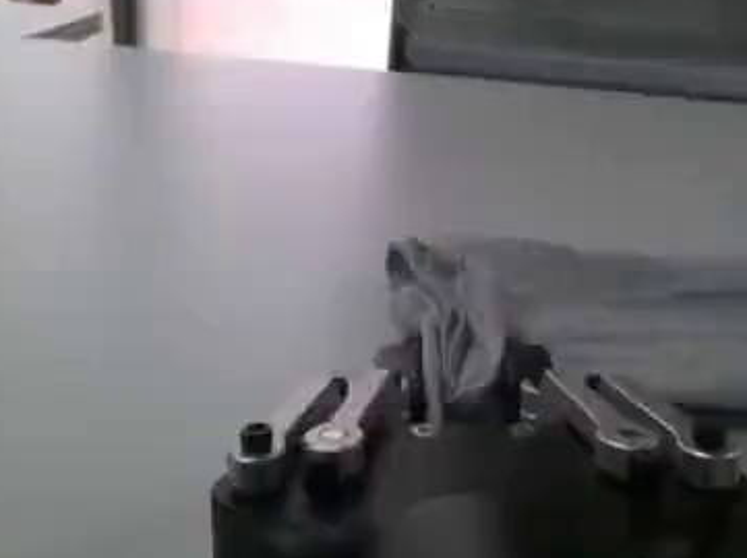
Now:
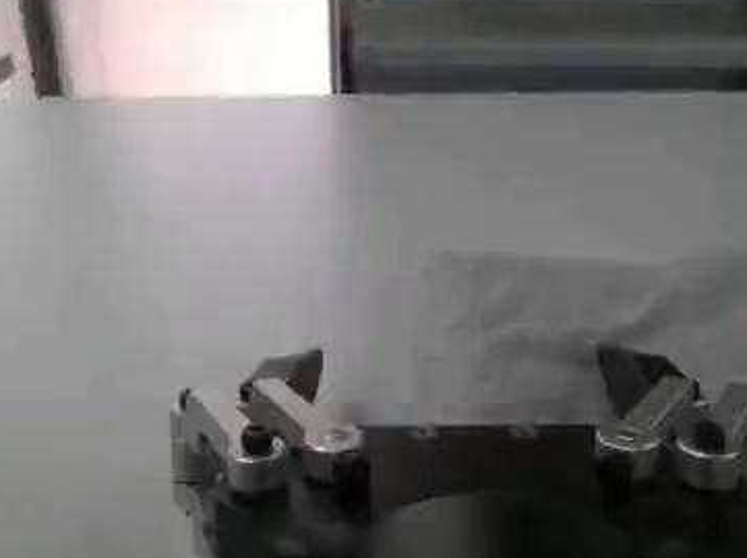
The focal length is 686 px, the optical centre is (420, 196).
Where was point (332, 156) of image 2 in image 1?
[368, 114]
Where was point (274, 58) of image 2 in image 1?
[335, 57]
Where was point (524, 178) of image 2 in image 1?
[535, 147]
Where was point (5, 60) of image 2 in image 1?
[97, 17]
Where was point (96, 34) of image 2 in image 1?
[174, 18]
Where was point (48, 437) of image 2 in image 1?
[111, 259]
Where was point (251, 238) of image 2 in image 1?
[288, 160]
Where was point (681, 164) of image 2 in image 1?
[684, 153]
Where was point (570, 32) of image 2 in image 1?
[619, 53]
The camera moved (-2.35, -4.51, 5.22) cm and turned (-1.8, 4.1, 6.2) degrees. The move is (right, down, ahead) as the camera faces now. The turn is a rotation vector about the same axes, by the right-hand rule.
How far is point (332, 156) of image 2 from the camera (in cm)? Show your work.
In image 1: (368, 114)
Lens distortion: small
Corrected for the turn = (368, 114) rotated by (1.8, -4.1, -6.2) degrees = (308, 100)
Disparity in y = 100 - 156 = -56 px
Pixels from centre = 100 - 196 = -96 px
Depth = (focal length × move down - pixels from centre × move ahead) / disparity = (686 × (-4.51) - (-96) × 5.22) / (-56) = (-3093.86 - (-501.12)) / (-56) = -2592.74 / (-56) = 46.3 cm
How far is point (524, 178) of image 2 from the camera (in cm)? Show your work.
In image 1: (535, 147)
Lens distortion: small
Corrected for the turn = (535, 147) rotated by (1.8, -4.1, -6.2) degrees = (478, 116)
Disparity in y = 116 - 178 = -62 px
Pixels from centre = 116 - 196 = -80 px
Depth = (focal length × move down - pixels from centre × move ahead) / disparity = (686 × (-4.51) - (-80) × 5.22) / (-62) = (-3093.86 - (-417.6)) / (-62) = -2676.26 / (-62) = 43.2 cm
